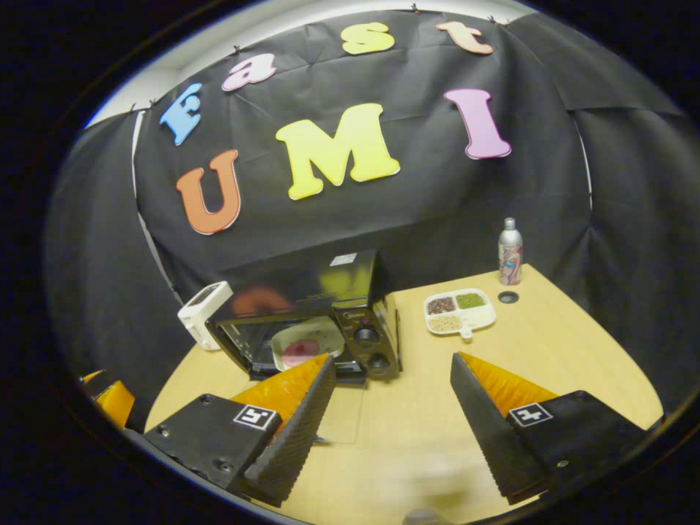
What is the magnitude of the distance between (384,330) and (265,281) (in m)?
0.311

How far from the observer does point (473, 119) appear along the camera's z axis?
1.600ft

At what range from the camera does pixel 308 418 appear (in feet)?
0.273

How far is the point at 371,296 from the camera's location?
32.8 cm

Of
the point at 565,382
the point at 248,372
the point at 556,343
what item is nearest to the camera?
the point at 565,382

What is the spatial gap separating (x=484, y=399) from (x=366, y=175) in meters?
0.659

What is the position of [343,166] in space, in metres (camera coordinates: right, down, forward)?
(-0.029, -0.317, 0.631)

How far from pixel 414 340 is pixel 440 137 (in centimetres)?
61.8

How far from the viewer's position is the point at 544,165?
18.77 inches

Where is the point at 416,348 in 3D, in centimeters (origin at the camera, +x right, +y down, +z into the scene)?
(13.3, 20.1, 43.6)

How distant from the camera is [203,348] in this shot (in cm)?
62.5

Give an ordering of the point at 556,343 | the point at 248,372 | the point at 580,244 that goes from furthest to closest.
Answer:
the point at 580,244 → the point at 248,372 → the point at 556,343

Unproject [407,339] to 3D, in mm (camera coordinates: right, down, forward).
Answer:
(122, 191, 471)

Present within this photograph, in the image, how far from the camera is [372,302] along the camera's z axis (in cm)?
32.1

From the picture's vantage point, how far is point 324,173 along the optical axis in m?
0.650

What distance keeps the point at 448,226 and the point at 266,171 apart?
602mm

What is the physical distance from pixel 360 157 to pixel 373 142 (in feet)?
0.207

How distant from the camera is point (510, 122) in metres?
0.457

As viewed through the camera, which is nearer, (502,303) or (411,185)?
(502,303)

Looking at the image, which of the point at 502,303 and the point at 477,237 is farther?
the point at 477,237

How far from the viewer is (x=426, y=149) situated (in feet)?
1.848

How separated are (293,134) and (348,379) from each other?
75.8 cm
